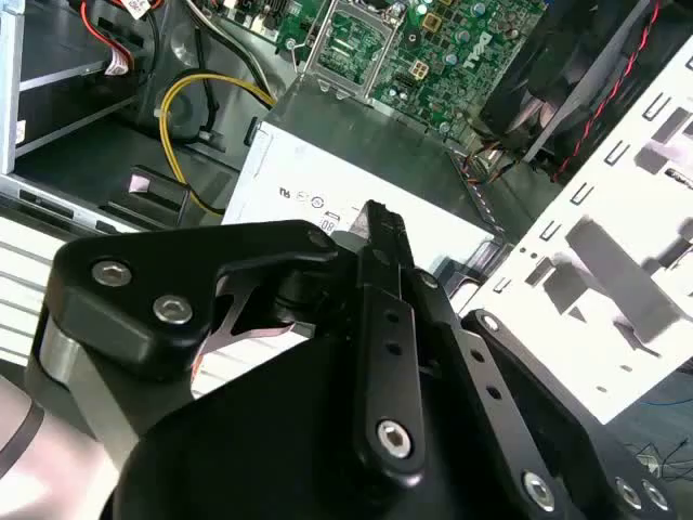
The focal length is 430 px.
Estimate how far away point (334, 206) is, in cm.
22.1
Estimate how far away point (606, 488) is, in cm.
7.3
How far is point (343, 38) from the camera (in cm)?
30.5
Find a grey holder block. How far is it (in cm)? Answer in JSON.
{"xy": [651, 311], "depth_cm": 29.0}
